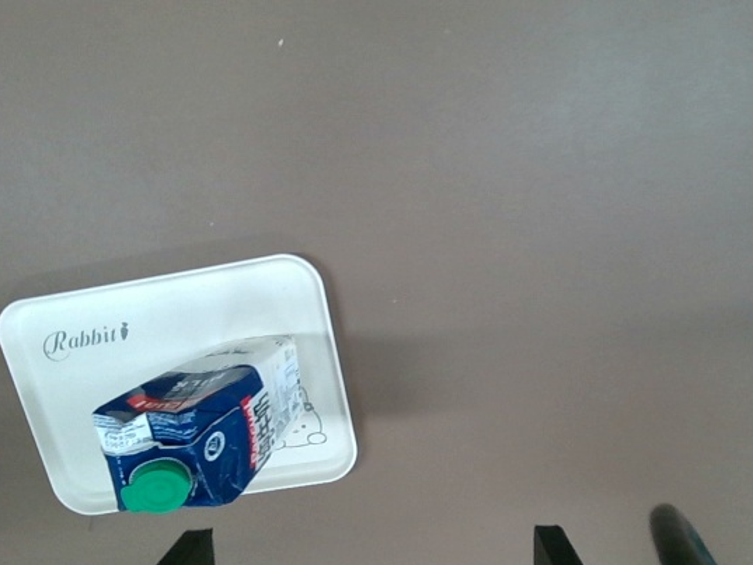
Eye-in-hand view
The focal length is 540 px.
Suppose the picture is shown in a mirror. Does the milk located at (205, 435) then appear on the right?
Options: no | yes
yes
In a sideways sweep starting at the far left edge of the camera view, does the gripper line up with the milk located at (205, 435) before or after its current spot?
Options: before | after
before
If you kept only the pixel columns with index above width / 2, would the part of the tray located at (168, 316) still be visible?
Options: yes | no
no
